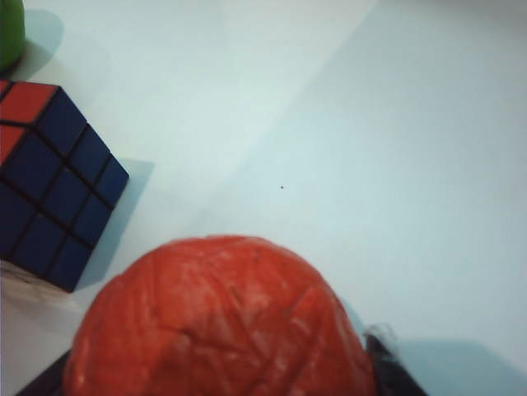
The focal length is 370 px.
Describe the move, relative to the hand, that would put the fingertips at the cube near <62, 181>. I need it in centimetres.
6.5 cm left, 1.6 cm up and 5.4 cm forward

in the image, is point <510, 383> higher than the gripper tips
no

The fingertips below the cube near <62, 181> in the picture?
yes

